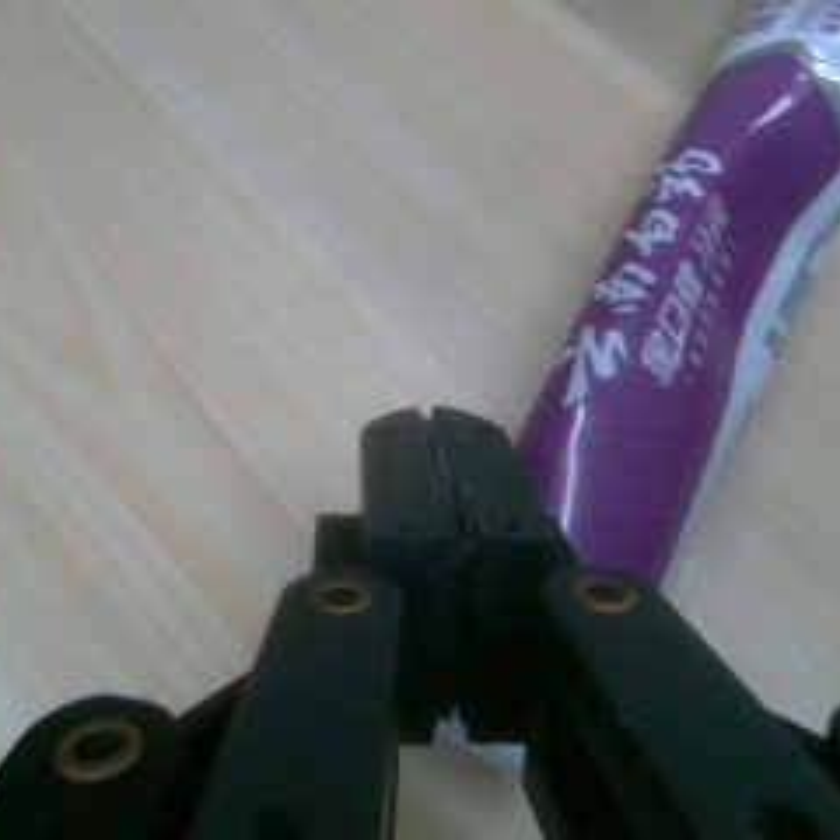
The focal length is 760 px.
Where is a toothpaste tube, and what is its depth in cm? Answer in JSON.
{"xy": [684, 299], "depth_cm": 13.3}
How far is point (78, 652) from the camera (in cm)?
12.9
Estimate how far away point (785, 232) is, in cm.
14.3
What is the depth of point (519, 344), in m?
0.147
